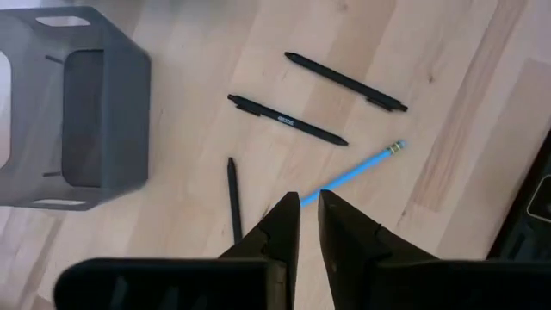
Q1. If the black pen seen at column 245, row 104 were shoved sideways into the blue pencil seen at column 372, row 162, which side of the black pen seen at column 245, row 104 would take the hit, left or right, as the camera sees it?
A1. right

Q2. Going by the picture, should the blue pencil seen at column 372, row 162 be shifted left or right to make it less off-centre?
A2. left

